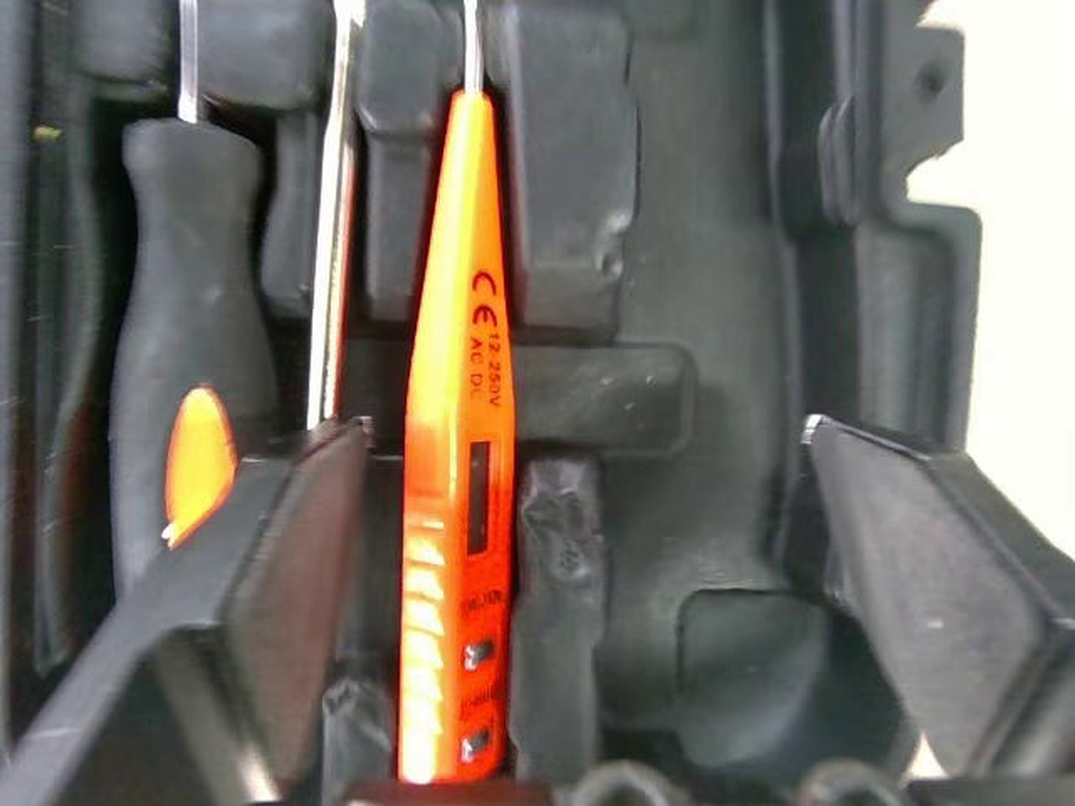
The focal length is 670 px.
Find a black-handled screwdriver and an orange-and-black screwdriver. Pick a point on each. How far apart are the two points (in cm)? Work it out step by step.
Black-handled screwdriver: at (192, 336), depth ≈ 9.1 cm
Orange-and-black screwdriver: at (461, 398), depth ≈ 9.3 cm
Offset across the image ≈ 3.8 cm
Depth offset = 9.3 - 9.1 = 0.2 cm
Distance = √(offset across the image² + depth offset²) = √(3.8² + 0.2²) = 3.8 cm
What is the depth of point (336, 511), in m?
0.08
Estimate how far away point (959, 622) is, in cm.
7.1
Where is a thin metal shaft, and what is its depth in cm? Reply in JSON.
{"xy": [338, 155], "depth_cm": 9.7}
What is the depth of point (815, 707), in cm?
11.2
